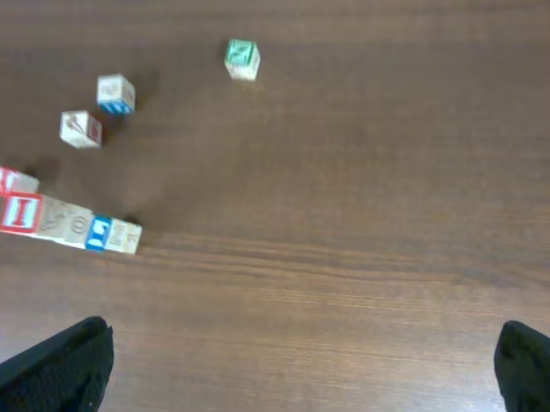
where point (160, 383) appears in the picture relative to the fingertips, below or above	Below
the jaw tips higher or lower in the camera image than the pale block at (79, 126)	Lower
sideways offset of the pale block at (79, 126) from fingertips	Left 0.249 m
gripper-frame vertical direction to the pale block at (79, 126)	Down
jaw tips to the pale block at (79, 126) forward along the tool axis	0.358 m
